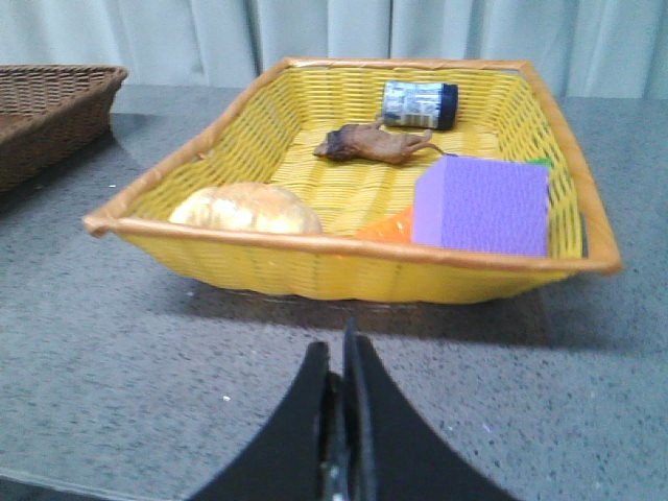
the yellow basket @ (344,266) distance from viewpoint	0.280 meters
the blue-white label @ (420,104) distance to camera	0.539 meters
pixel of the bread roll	(245,209)
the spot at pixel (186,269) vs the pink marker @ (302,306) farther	not in view
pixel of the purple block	(482,204)
